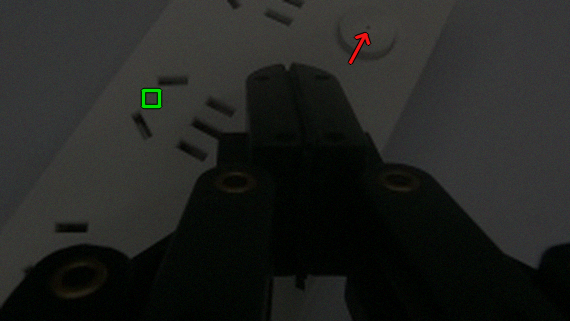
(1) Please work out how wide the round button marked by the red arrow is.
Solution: 14 mm.
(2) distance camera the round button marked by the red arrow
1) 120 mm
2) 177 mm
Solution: 1) 120 mm
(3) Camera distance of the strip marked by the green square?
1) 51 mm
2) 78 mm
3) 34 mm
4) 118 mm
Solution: 4) 118 mm
